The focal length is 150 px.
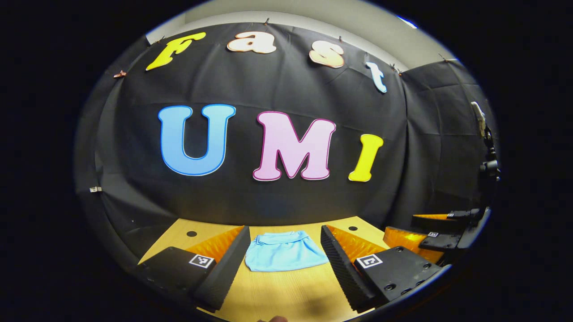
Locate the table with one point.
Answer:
(286,295)

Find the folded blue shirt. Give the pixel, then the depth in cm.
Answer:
[284,251], 46.3 cm

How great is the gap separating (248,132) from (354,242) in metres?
0.517

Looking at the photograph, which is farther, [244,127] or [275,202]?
[275,202]

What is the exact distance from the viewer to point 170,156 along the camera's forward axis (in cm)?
44.0

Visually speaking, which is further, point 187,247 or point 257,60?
point 257,60

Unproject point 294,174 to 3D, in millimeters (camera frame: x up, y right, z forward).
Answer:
(-48, 37, 594)

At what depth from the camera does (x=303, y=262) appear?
0.390 meters

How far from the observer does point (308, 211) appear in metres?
0.668

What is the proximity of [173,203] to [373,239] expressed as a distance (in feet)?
3.228

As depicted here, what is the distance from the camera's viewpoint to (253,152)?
53.9 cm

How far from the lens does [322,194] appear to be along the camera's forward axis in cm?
65.8

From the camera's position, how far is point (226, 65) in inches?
17.34

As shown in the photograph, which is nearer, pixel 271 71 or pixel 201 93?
pixel 201 93

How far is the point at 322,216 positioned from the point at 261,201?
0.344 m

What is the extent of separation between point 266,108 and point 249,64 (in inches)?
10.47

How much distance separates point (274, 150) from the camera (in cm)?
55.8

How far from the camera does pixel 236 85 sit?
47.3 cm

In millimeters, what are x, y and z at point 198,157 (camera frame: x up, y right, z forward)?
(29, -333, 480)
